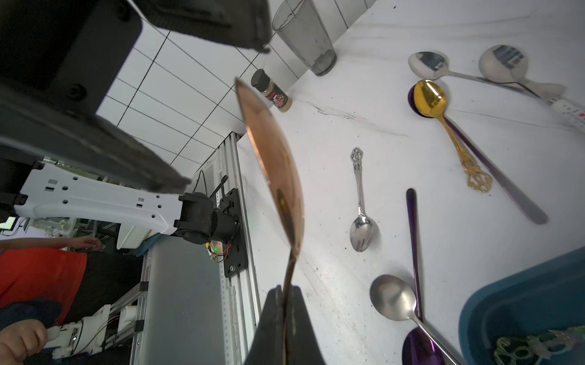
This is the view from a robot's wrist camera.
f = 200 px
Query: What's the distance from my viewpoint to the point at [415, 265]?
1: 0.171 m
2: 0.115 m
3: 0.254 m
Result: 3
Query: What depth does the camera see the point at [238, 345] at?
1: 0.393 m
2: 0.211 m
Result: 1
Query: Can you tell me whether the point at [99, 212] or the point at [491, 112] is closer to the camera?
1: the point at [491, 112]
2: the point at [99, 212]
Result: 1
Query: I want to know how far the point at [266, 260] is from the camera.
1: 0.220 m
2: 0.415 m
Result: 2
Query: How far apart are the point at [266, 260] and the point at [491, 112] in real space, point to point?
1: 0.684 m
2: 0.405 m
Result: 2
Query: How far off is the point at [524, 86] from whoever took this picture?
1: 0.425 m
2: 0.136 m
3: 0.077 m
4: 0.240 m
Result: 4
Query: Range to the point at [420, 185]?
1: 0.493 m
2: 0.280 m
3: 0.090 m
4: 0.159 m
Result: 2
